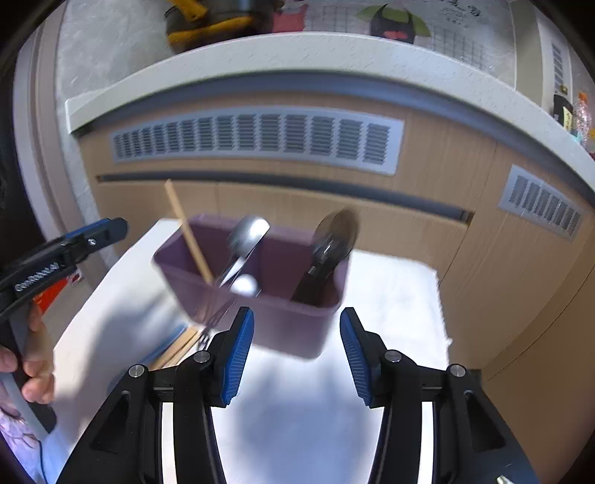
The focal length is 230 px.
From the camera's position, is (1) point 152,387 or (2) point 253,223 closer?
(1) point 152,387

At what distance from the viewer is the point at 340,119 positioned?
0.835 ft

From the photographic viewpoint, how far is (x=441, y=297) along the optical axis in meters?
0.38

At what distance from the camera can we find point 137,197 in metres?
0.42

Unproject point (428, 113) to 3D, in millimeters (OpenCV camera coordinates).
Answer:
(168, -177, 216)

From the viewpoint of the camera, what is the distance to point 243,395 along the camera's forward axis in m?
0.19

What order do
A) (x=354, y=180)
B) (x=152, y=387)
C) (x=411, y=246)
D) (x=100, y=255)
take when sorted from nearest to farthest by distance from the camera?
(x=152, y=387)
(x=354, y=180)
(x=411, y=246)
(x=100, y=255)

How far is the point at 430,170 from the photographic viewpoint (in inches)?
10.25

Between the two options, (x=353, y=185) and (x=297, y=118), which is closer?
(x=297, y=118)

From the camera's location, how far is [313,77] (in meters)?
0.23

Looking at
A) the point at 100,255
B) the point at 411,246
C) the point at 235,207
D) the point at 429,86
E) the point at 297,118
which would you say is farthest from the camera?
the point at 100,255

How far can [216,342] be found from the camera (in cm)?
8.8

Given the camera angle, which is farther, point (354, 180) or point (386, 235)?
point (386, 235)

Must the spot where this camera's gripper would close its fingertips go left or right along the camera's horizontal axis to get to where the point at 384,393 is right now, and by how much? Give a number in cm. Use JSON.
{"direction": "right", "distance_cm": 3.0}

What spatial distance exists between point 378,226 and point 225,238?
225 mm

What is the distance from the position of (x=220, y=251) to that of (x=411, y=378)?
0.23 metres

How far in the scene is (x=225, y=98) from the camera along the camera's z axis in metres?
0.27

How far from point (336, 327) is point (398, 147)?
0.791ft

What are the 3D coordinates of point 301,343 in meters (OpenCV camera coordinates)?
(0.005, 0.083, 0.198)

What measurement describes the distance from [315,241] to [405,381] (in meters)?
0.16

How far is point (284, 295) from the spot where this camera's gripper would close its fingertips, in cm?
13.9

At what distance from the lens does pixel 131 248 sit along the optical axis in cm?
35.9

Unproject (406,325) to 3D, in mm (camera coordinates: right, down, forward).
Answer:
(133, 88, 244)

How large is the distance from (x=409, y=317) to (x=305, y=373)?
0.475 feet

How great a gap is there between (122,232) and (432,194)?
36.2cm

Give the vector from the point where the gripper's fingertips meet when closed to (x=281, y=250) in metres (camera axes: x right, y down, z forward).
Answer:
(-0.015, -0.039, 0.100)

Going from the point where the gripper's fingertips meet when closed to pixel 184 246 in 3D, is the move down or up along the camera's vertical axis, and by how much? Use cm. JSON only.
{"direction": "up", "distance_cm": 4.4}
